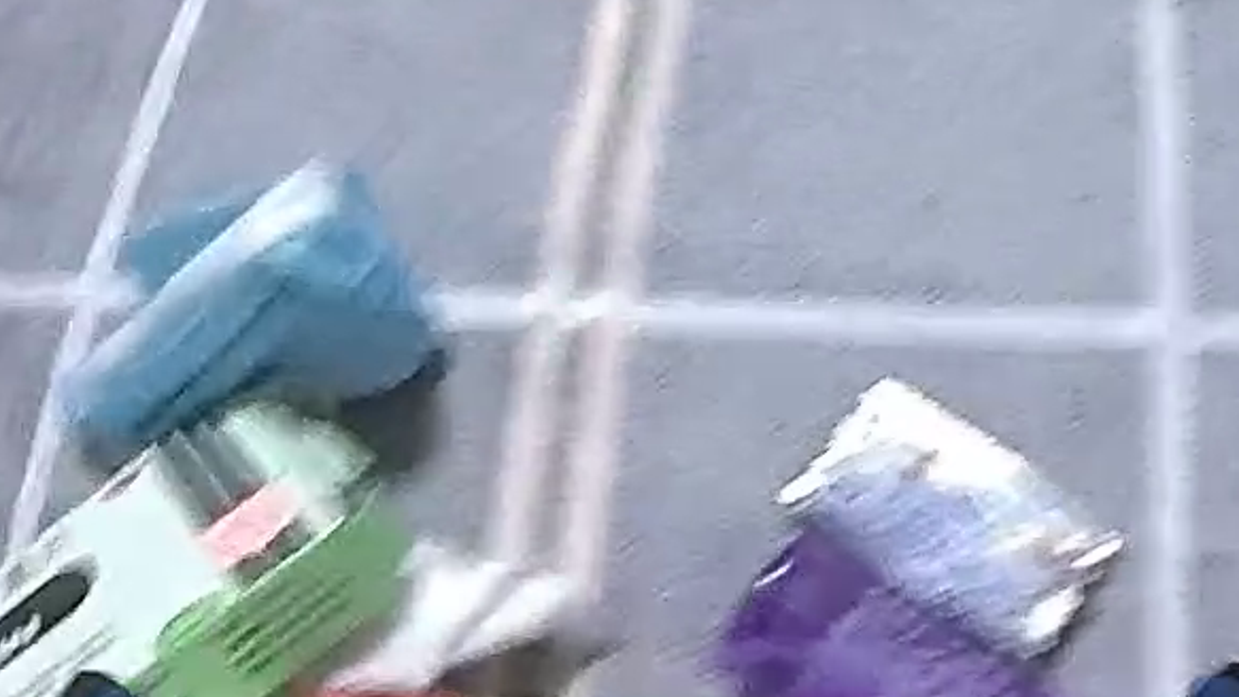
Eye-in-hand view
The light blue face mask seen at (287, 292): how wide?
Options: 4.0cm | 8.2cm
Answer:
4.0cm
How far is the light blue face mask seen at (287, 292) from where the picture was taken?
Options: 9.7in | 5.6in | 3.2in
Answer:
9.7in
